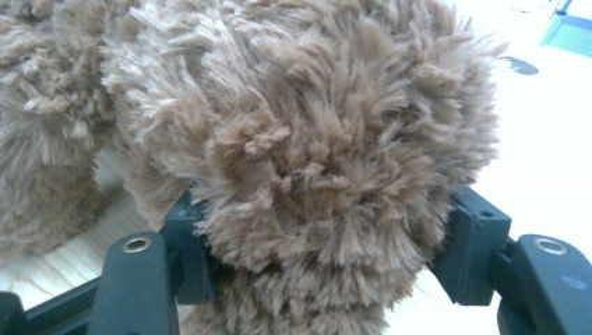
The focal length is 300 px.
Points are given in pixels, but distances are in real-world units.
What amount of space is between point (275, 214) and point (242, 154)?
15mm

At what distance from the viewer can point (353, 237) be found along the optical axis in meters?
0.07

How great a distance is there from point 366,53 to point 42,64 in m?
0.10

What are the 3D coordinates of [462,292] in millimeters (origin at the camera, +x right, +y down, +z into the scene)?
(42, 31, 75)

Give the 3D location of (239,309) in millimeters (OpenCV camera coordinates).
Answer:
(-14, 36, 76)

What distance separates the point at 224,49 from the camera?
0.07 meters

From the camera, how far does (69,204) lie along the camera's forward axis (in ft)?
0.41

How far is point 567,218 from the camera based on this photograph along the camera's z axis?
170mm

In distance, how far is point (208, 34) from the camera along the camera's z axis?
7.0 centimetres

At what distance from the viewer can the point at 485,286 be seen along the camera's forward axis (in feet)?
0.24

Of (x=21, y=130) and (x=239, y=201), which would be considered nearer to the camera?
(x=239, y=201)

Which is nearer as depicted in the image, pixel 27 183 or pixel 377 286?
pixel 377 286

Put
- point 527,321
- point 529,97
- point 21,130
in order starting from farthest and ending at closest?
1. point 529,97
2. point 21,130
3. point 527,321

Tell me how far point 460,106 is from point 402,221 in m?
0.03

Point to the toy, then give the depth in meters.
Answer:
(314, 140), 0.066 meters

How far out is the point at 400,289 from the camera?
0.07 metres

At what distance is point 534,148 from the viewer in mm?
215
